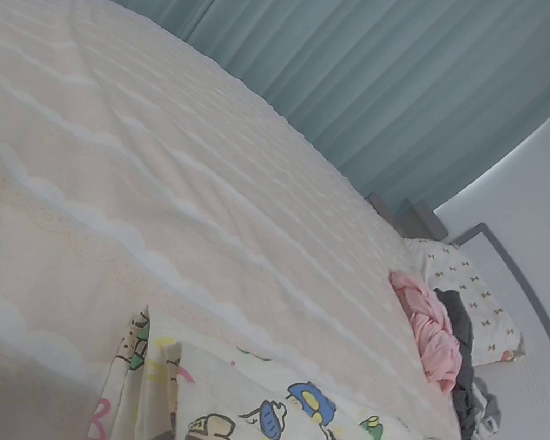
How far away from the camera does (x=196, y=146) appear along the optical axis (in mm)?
321

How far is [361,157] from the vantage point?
1.583 meters

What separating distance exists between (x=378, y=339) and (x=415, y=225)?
156.2 centimetres

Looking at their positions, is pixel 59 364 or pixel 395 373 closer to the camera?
pixel 59 364

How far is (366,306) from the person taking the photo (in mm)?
415

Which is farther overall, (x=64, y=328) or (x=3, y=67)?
(x=3, y=67)

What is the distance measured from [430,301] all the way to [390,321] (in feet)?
0.570

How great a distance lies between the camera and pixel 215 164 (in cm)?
32.5

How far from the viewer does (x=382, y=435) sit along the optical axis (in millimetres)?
222

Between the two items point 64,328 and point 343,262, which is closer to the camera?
point 64,328

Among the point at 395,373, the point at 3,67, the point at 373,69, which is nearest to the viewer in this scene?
the point at 3,67

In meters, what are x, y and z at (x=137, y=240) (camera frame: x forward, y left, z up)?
(0.152, 0.079, -0.010)

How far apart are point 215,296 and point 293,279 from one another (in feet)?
0.391

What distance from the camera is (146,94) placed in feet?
1.100

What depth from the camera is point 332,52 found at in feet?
4.157

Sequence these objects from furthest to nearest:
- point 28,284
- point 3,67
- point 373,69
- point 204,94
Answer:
point 373,69
point 204,94
point 3,67
point 28,284

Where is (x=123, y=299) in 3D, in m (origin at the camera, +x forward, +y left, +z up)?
(0.120, 0.073, -0.038)

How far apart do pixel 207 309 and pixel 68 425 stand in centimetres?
10.1

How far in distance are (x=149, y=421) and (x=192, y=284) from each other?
90mm

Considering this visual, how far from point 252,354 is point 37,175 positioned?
169 mm

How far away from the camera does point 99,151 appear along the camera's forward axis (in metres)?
0.181

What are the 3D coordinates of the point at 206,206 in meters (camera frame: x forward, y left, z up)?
(0.237, 0.057, 0.012)

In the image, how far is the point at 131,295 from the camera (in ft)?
0.410
